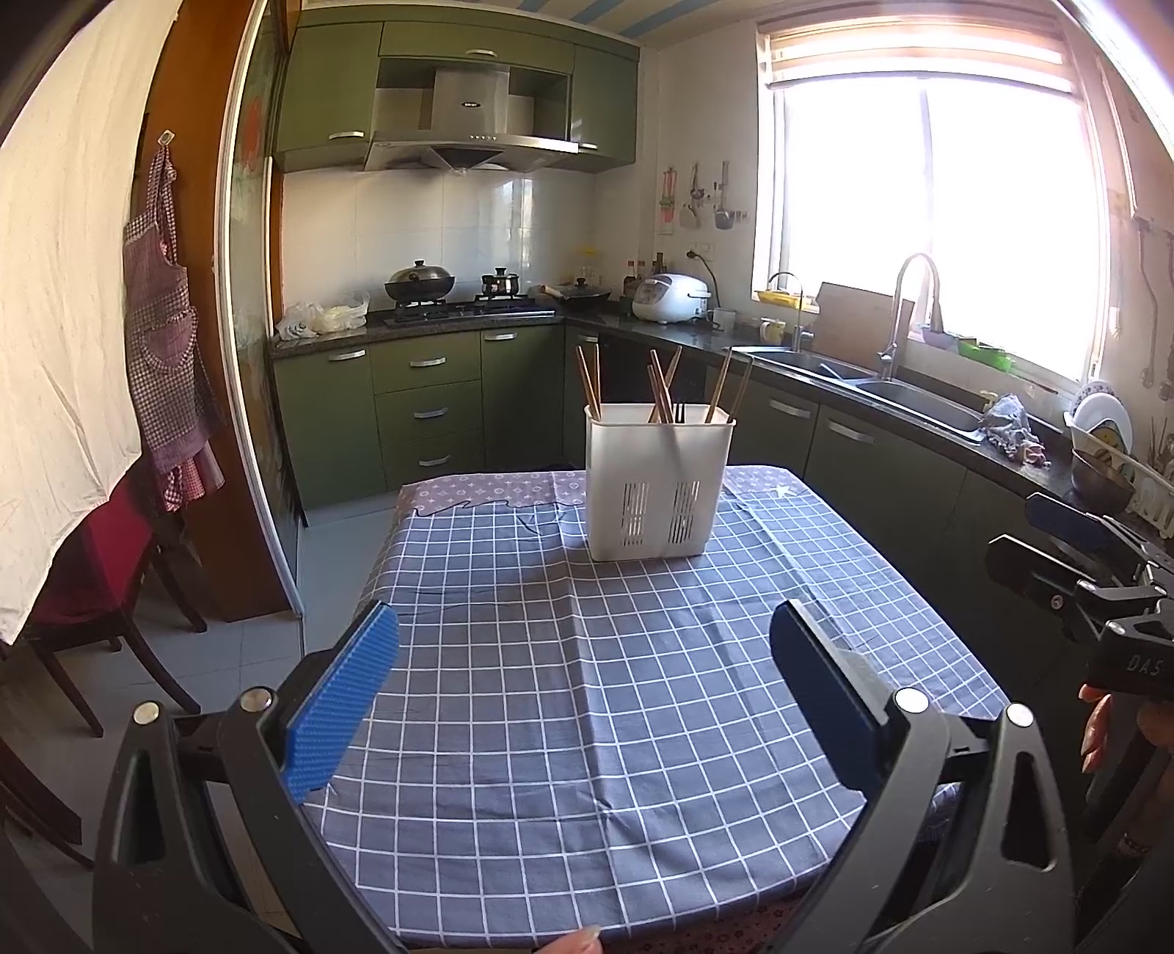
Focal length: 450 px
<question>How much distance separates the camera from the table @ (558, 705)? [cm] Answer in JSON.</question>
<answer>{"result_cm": 31.2}</answer>
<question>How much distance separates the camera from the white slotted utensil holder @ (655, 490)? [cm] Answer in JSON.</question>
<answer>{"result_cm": 44.3}</answer>
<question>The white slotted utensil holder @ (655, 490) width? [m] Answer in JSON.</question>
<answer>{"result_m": 0.137}</answer>
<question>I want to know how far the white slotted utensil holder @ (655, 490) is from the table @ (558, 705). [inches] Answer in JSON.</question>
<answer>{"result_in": 8.9}</answer>
